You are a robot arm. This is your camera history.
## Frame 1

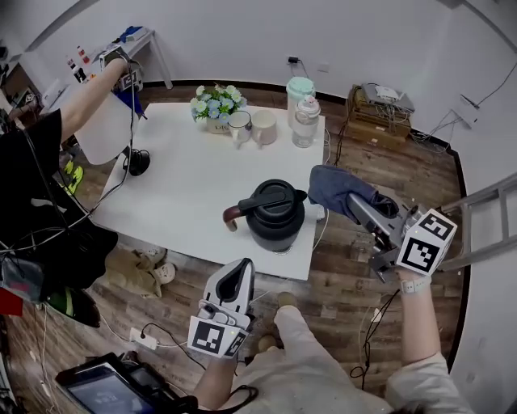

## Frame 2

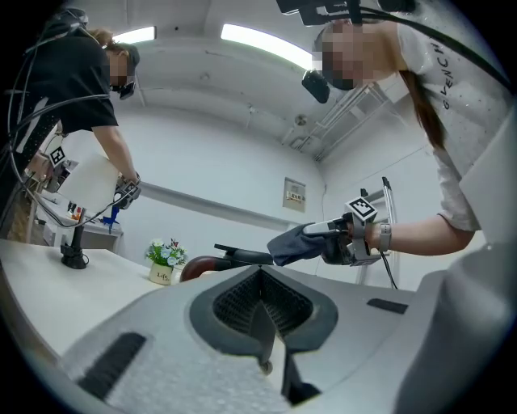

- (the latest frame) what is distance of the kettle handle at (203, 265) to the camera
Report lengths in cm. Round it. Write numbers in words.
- Fifteen centimetres
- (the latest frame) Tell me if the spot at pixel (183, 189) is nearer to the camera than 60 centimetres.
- No
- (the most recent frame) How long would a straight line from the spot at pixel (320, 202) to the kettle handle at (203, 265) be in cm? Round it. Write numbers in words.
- Two hundred fifty-three centimetres
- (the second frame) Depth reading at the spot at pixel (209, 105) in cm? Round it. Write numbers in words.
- One hundred eighty-one centimetres
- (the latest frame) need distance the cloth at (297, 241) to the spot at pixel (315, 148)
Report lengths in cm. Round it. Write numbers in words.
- Two hundred eighty-five centimetres
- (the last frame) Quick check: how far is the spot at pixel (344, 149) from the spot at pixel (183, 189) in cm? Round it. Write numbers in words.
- Two hundred ninety-three centimetres
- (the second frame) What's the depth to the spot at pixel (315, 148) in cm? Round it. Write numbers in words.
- Two hundred forty-six centimetres
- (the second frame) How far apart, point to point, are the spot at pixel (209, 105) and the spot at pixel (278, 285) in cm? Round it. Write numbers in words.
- Two hundred seventy-five centimetres
